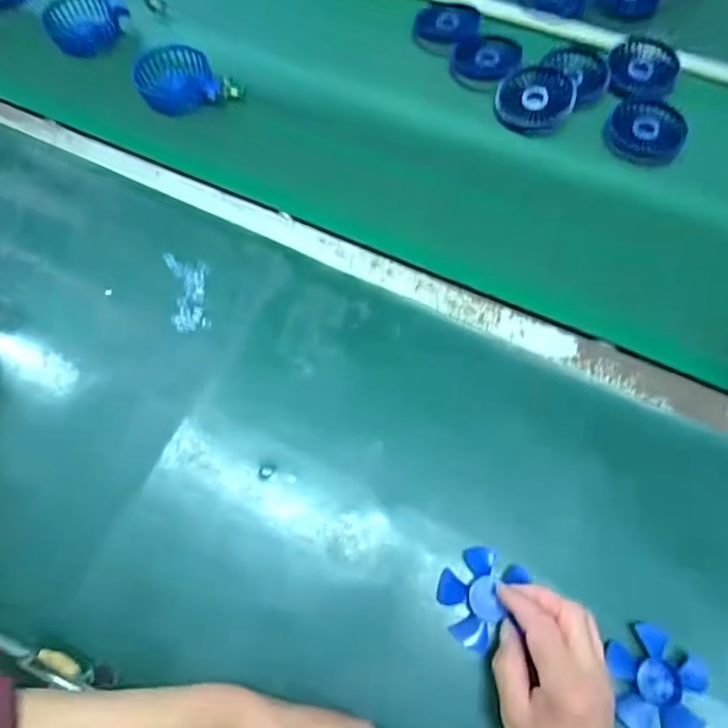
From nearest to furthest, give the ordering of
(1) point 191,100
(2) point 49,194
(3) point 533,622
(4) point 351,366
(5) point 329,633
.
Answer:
1. (3) point 533,622
2. (5) point 329,633
3. (4) point 351,366
4. (2) point 49,194
5. (1) point 191,100

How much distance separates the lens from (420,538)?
0.415 m

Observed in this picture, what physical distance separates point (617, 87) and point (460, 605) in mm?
599

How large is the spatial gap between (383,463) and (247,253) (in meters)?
0.256

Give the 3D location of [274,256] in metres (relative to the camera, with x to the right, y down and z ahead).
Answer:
(-0.093, -0.111, 0.522)

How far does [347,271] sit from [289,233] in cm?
7.7

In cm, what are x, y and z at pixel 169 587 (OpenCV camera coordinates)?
(-15.3, 17.6, 39.8)

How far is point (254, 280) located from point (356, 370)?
14.3 cm

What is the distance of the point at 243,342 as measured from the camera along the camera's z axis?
0.483 meters

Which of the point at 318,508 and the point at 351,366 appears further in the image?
the point at 351,366

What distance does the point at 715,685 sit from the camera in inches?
14.95

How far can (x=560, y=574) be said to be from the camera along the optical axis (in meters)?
0.423

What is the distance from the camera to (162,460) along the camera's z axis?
446mm

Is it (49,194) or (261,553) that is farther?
(49,194)

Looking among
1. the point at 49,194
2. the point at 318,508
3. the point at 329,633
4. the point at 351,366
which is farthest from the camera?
the point at 49,194

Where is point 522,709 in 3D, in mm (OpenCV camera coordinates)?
(105, 228, 333)

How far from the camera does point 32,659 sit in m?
0.382

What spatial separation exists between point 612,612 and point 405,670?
17.4cm

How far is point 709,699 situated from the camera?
37.5cm

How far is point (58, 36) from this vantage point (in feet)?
2.092

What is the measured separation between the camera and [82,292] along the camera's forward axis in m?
0.499

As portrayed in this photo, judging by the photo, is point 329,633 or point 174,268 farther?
point 174,268

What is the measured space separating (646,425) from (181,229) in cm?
48.3
